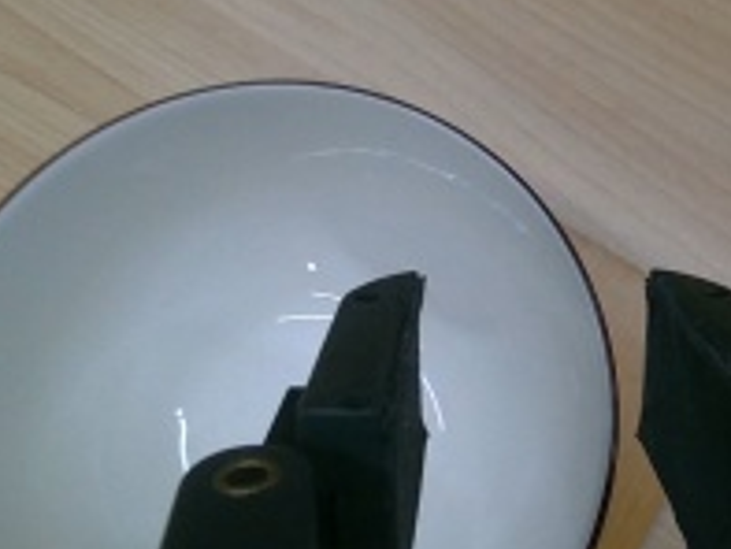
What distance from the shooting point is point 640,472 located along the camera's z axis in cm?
18.3

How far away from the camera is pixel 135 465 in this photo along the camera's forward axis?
0.18 m

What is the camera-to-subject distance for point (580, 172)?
0.689ft

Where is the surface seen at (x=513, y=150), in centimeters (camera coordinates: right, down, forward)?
(4.0, -3.3, 21.3)

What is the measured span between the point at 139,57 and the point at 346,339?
170mm

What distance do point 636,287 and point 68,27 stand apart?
0.17m

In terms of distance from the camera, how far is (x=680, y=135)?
0.691 ft

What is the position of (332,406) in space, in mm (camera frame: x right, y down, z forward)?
(-3, 12, 75)

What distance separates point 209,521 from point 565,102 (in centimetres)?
17.8

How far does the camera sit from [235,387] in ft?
0.61

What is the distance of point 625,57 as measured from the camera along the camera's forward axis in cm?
21.9

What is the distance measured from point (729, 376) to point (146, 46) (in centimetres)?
19.8

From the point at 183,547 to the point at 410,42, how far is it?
185 mm

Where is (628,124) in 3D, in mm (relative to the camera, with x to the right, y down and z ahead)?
(72, -41, 213)

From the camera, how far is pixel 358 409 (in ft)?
0.24

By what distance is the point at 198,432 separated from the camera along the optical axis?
184 mm

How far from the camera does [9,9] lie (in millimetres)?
239

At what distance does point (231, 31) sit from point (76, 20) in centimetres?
4.4
